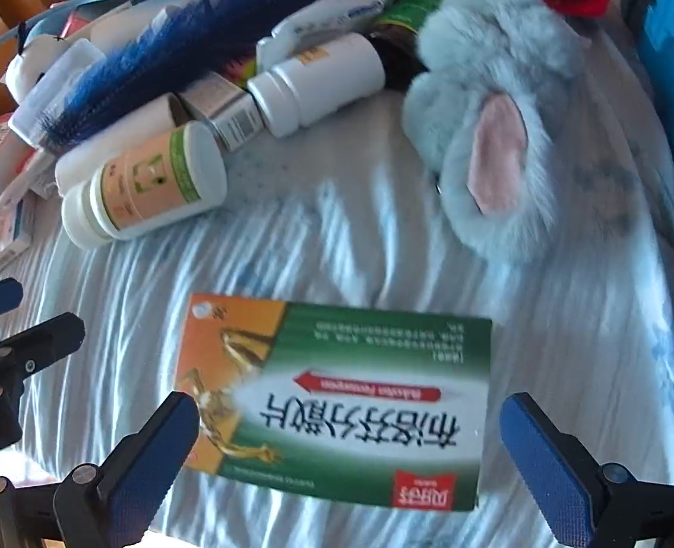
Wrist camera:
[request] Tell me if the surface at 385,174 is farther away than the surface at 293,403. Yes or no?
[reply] Yes.
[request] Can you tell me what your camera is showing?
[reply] A green and orange medicine box with Chinese writing lies upside down on a pale blue cloth between the gripper's fingers, with white bottles, a dark blue fluffy item, a plush grey item and other clutter behind it.
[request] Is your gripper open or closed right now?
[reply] My gripper is open.
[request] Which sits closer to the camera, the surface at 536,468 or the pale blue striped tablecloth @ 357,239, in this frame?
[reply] surface at 536,468
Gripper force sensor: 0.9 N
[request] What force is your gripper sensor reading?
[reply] The gripper force sensor reads 0.9 N.
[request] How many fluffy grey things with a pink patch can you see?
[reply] There is one fluffy grey thing with a pink patch.
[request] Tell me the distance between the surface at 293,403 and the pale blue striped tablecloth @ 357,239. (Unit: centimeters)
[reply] 8.6
